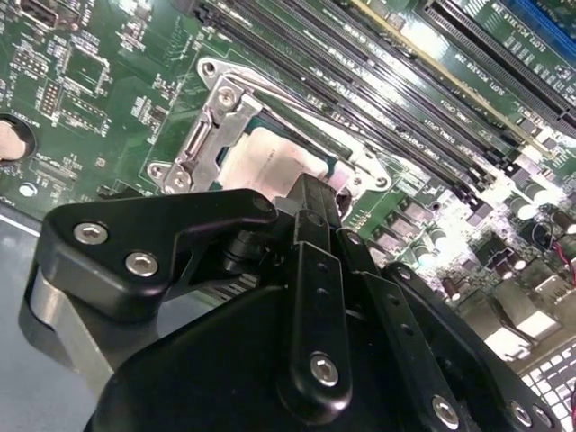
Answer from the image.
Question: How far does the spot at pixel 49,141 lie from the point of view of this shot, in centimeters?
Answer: Roughly 17 cm.

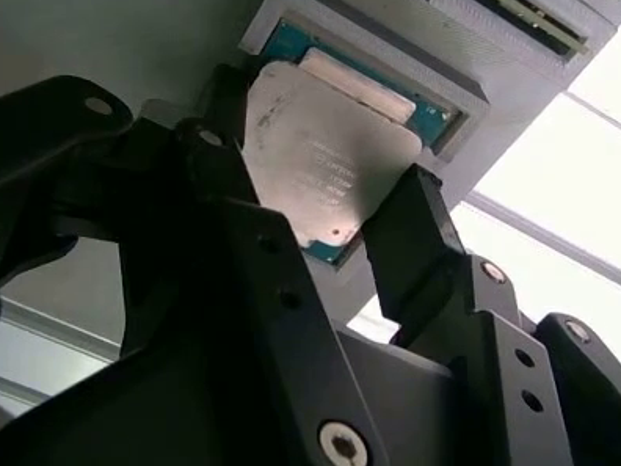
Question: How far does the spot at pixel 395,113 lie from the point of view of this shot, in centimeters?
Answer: Roughly 14 cm.

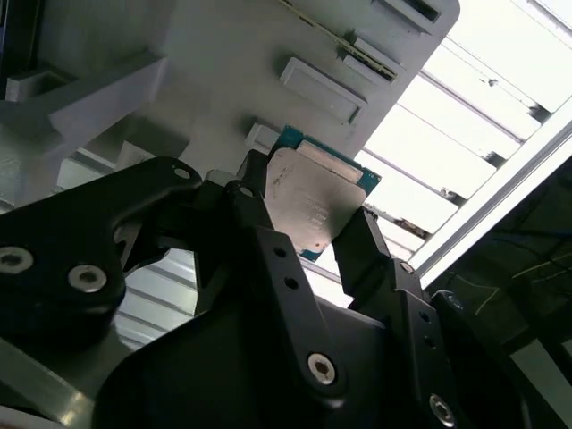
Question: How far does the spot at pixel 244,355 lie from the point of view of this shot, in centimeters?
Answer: Roughly 7 cm.

